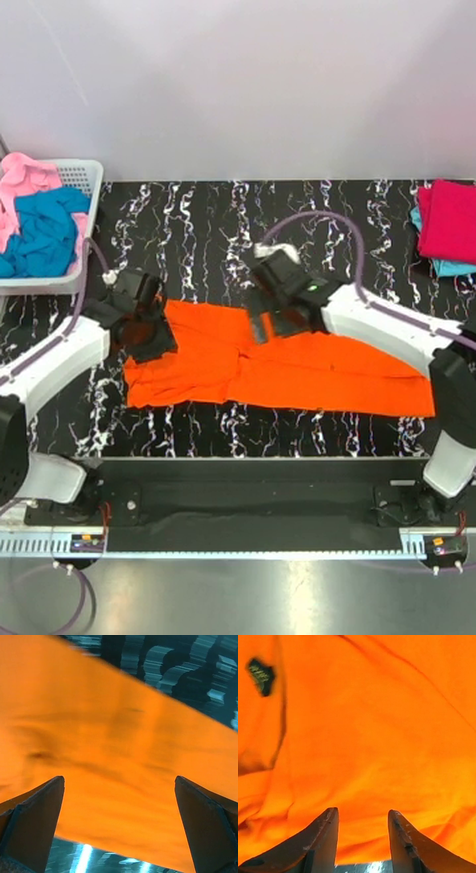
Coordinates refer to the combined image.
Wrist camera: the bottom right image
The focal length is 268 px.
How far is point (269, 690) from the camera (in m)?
0.154
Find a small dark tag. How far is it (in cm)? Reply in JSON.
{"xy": [260, 675], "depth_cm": 15.0}
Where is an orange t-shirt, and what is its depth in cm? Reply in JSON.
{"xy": [406, 737], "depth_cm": 19.0}
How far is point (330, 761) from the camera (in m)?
0.182
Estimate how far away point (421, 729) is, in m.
0.192
